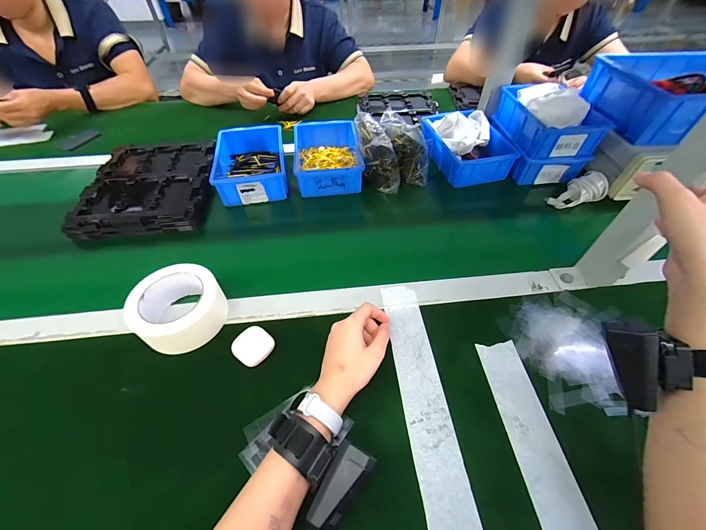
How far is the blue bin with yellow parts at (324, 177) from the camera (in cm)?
66.6
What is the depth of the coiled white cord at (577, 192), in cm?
59.2
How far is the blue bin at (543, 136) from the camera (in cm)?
64.0
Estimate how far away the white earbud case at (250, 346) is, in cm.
39.5
